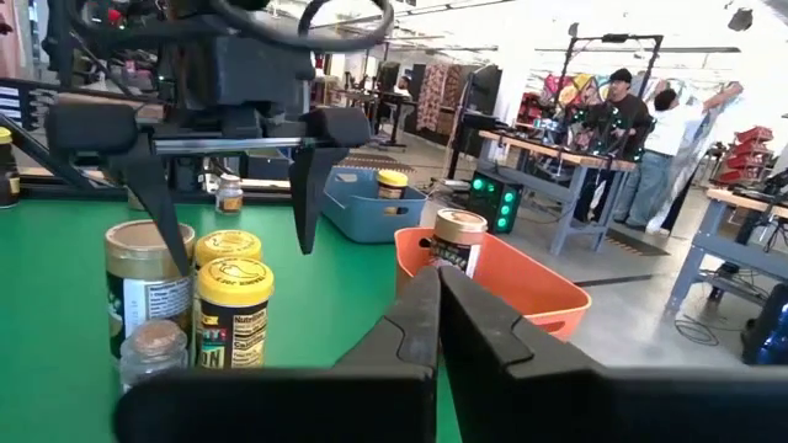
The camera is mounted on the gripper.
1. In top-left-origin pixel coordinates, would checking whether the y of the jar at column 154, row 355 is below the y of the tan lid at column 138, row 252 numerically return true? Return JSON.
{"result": "no"}
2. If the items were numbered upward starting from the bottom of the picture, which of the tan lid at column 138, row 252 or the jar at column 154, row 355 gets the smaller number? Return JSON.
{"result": "the jar"}
